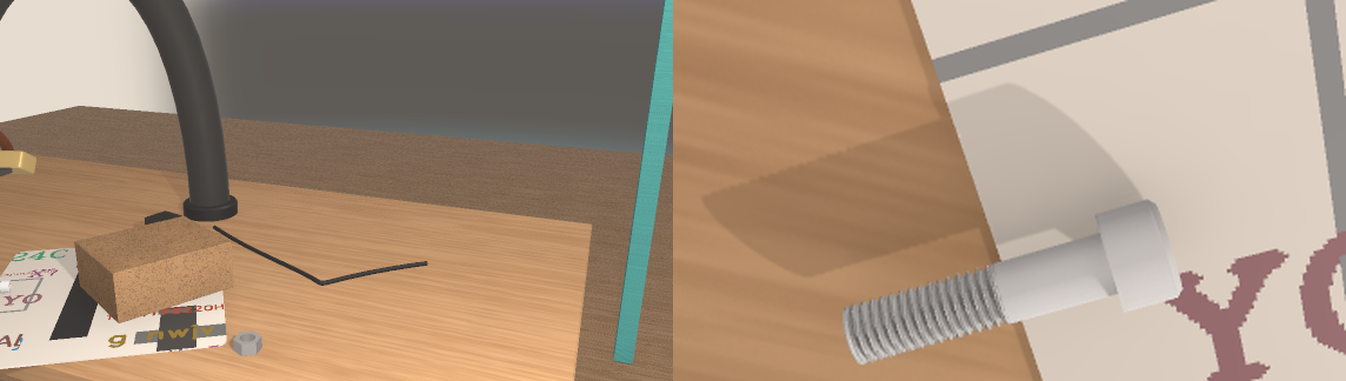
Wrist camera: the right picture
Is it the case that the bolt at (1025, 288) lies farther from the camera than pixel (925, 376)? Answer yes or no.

no

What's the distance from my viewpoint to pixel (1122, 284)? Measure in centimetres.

14.1 centimetres

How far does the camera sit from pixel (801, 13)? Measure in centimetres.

13.5 centimetres

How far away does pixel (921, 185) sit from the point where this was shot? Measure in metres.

0.150 metres

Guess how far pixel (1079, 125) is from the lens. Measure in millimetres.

145 millimetres

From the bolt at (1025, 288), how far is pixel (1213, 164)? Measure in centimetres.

3.5 centimetres

